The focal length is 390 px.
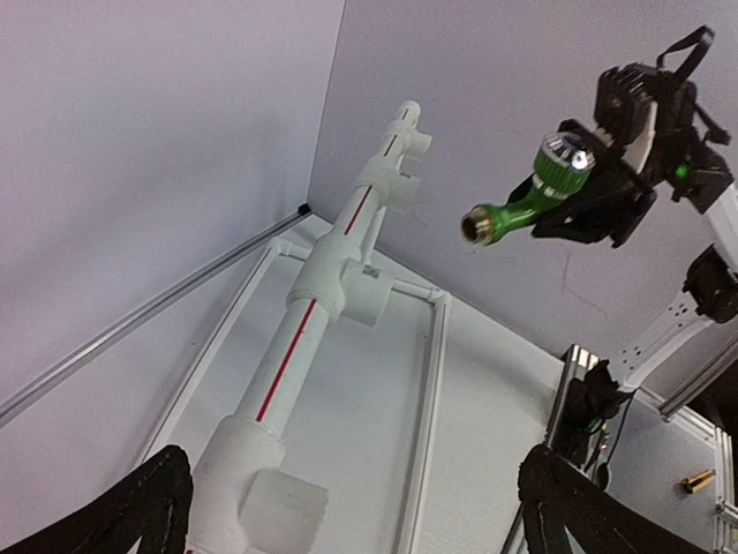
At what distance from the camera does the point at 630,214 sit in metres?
0.254

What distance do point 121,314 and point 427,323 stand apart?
0.601 metres

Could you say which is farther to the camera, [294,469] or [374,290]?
[294,469]

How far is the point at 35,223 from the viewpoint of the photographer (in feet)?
1.337

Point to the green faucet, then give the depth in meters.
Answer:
[521, 206], 0.249 meters

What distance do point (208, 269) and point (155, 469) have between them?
757 millimetres

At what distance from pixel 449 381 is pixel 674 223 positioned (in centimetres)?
52.2

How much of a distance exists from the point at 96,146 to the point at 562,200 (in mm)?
552

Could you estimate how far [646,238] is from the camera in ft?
1.978

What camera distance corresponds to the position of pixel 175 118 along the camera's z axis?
538 millimetres

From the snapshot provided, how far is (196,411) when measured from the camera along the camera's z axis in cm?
54.3

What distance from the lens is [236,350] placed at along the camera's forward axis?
0.643 m

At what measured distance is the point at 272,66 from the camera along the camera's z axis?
648 millimetres

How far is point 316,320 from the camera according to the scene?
0.720 feet

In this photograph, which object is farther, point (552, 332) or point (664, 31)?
point (552, 332)

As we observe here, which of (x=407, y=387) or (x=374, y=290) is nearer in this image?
(x=374, y=290)

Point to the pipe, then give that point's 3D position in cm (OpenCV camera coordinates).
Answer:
[302, 317], at (-3.1, 2.7, 21.6)

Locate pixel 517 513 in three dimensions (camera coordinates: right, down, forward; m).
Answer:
(0.251, 0.386, 0.508)

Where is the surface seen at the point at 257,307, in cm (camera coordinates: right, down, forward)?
(-19.1, 7.1, 72.2)
